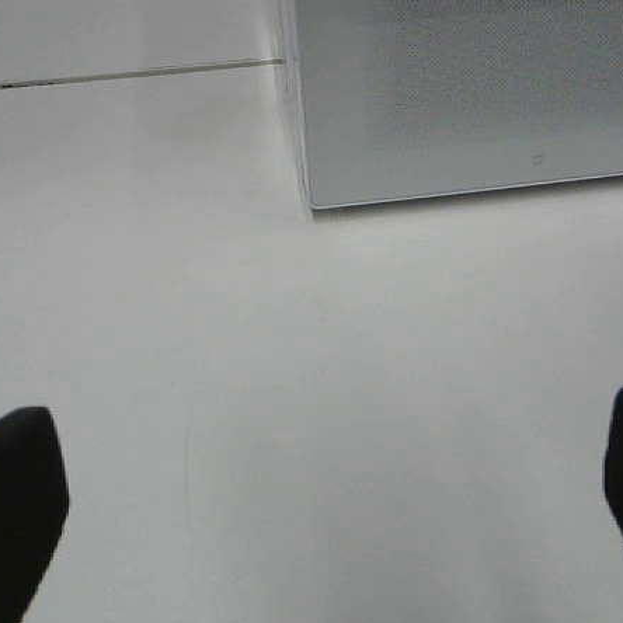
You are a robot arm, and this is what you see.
- the microwave at [418, 98] alignment move from the tool axis: Right by 6 cm / up by 4 cm.
- the microwave at [418, 98] distance from viewpoint: 47 cm.
